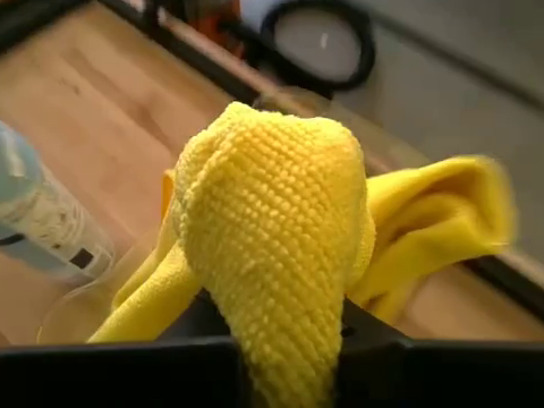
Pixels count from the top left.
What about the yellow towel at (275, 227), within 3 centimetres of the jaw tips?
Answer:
no
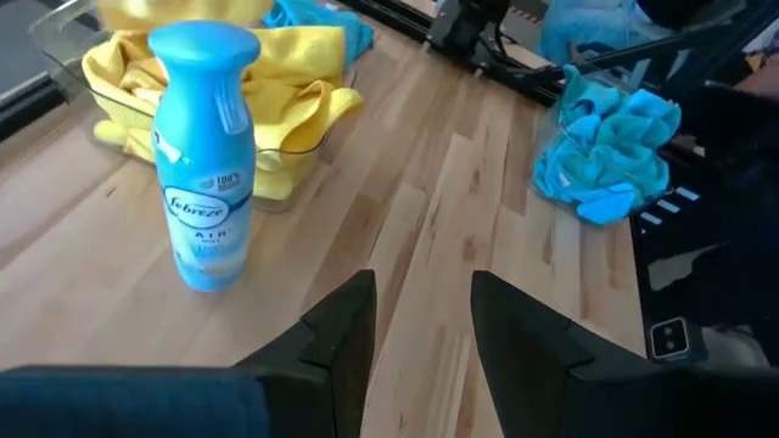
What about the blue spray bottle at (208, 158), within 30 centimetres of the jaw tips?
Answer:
yes
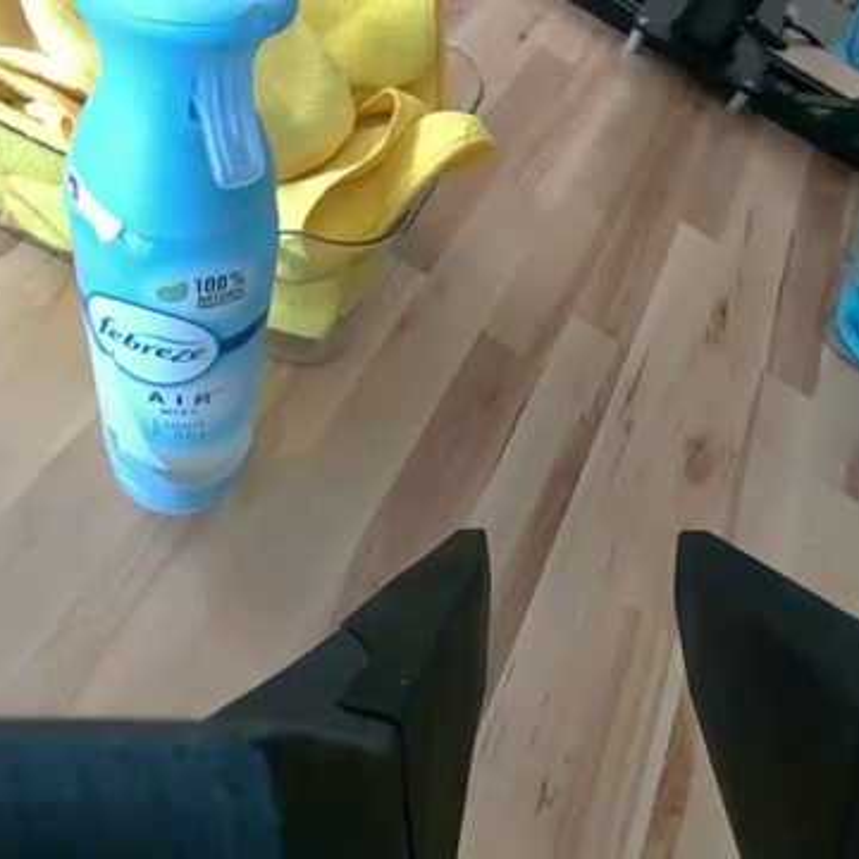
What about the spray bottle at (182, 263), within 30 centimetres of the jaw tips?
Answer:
yes
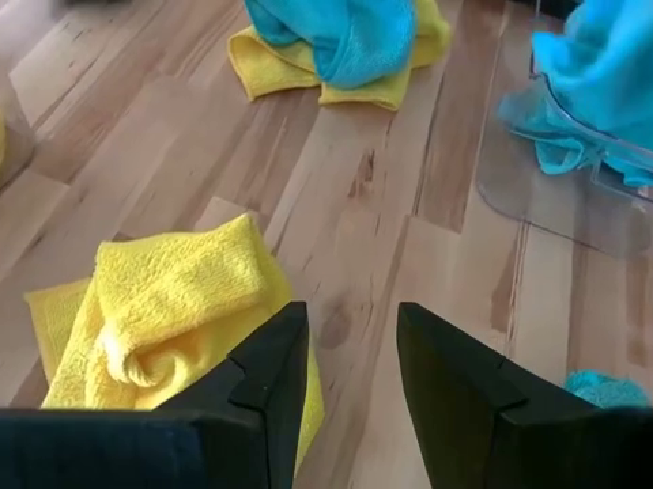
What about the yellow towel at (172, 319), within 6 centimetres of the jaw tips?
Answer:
no
